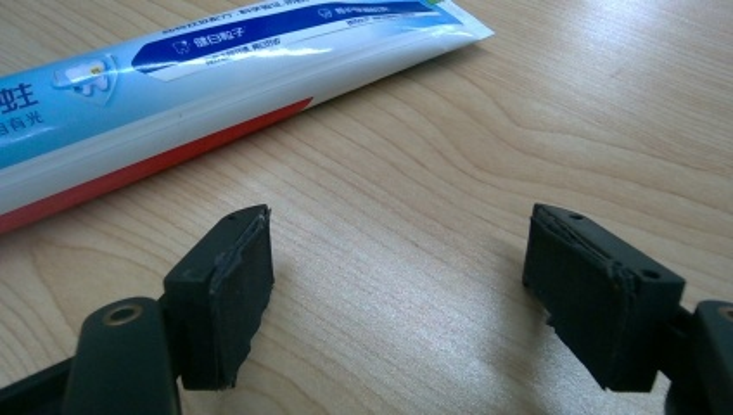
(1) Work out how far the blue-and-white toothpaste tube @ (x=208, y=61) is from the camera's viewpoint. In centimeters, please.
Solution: 10.9 centimeters
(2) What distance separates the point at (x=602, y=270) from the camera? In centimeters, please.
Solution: 6.5 centimeters
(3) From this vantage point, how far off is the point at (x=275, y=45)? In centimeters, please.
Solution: 11.6 centimeters
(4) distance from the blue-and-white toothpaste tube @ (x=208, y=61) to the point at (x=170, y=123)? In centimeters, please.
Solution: 2.1 centimeters
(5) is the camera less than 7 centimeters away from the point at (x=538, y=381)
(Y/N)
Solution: N
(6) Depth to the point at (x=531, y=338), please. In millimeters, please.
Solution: 97 millimeters
